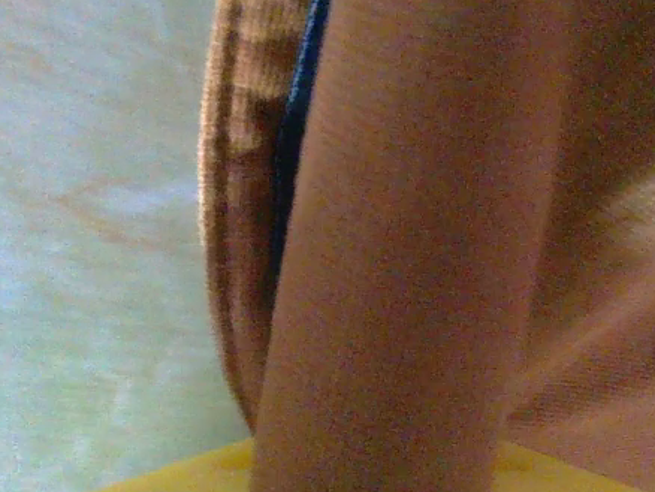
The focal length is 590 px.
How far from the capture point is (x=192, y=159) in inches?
3.39

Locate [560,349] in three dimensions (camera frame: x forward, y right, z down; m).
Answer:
(0.110, 0.045, 0.020)

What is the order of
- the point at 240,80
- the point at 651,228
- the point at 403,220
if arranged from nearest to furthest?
the point at 403,220, the point at 240,80, the point at 651,228

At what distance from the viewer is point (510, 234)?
0.07 m

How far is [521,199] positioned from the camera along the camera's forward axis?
0.216 feet

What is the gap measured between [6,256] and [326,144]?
4.8 cm

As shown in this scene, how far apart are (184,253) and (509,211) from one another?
49 mm

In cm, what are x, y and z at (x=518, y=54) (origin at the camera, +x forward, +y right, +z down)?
(6.3, 2.1, -2.1)

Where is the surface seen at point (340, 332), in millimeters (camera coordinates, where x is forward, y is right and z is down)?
(63, 1, 9)

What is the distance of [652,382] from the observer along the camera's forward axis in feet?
0.40

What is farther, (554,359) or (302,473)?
(554,359)

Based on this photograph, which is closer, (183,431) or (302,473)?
(302,473)

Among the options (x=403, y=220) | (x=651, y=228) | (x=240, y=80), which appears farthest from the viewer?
(x=651, y=228)

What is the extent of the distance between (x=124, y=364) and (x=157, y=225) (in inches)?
0.89

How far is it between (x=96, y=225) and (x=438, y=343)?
51mm

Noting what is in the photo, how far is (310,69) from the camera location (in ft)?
0.27

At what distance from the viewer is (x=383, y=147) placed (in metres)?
0.06

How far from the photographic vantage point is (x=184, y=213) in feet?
0.29

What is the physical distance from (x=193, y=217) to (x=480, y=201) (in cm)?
4.5

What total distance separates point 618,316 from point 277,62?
82 millimetres

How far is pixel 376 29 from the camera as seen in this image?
0.203 ft

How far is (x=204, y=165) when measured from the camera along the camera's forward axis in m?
0.08

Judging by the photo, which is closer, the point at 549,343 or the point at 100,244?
the point at 100,244
